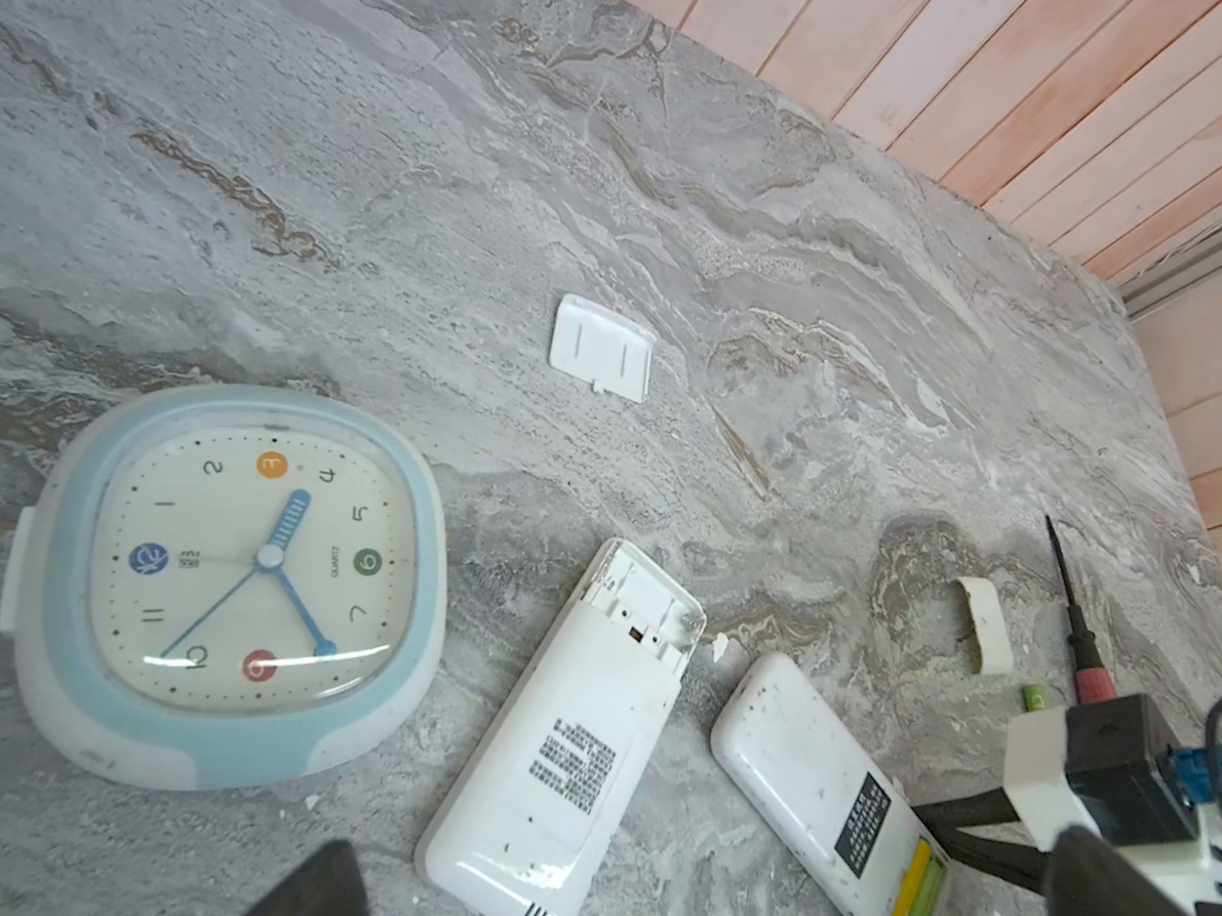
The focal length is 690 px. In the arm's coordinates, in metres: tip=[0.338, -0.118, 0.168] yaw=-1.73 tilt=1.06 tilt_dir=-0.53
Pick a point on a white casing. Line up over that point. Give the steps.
White casing: pixel (515, 845)
Spot straight below the gripper: (422, 877)
Error right in the image: about 0.025 m
Error up in the image: about 0.008 m
Image right, in the arm's axes = (cos(yaw), sin(yaw)) = (cos(-1.73), sin(-1.73)) = (-0.159, -0.987)
Image up, in the arm's axes = (-sin(yaw), cos(yaw)) = (0.987, -0.159)
Move = error right * image right + error up * image up = 0.025 * (-0.159, -0.987) + 0.008 * (0.987, -0.159) = (0.004, -0.026) m
Goal = tip + move = (0.338, -0.118) + (0.004, -0.026) = (0.342, -0.144) m
Length of the move = sqrt(0.004^2 + (-0.026)^2) = 0.026 m
Lined up before the move (within 0.02 m)? 0.026 >= 0.02, so no
